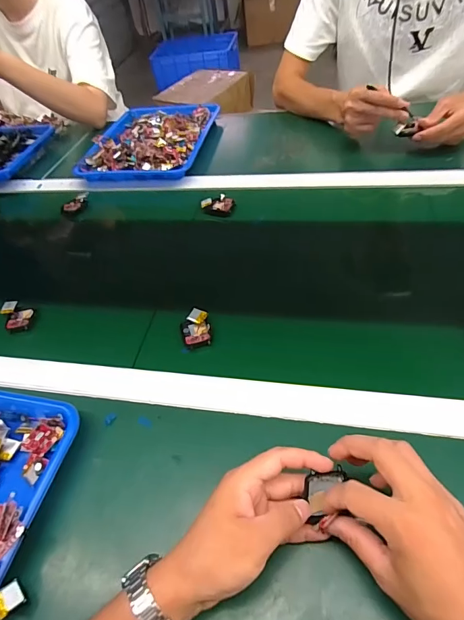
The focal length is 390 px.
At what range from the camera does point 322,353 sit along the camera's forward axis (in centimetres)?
62.9

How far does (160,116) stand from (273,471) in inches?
32.43

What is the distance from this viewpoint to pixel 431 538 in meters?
0.24

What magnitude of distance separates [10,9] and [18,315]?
821 millimetres

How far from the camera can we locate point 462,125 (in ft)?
2.13

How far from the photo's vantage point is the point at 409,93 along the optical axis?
33.00 inches

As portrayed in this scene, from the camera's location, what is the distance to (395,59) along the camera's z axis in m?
0.82

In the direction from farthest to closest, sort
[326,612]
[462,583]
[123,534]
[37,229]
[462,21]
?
1. [37,229]
2. [462,21]
3. [123,534]
4. [326,612]
5. [462,583]

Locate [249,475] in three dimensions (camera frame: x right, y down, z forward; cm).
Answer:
(1.4, 13.0, 30.6)

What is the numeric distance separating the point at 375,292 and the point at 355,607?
874 millimetres

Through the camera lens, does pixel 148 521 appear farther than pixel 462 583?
Yes

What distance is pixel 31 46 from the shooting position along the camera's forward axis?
37.22 inches

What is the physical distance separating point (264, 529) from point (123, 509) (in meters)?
0.16

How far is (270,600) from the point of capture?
30.9cm

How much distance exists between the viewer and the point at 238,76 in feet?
6.94

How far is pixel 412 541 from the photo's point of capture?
244mm

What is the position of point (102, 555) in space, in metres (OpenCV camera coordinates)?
(-0.115, 0.218, 0.346)

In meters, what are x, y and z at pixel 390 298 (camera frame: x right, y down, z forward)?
(0.428, -0.030, 1.053)

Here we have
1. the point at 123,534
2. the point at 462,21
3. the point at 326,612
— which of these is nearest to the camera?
the point at 326,612

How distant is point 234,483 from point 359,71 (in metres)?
0.91

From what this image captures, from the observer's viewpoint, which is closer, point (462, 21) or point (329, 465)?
point (329, 465)

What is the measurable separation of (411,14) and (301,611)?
97.7 cm
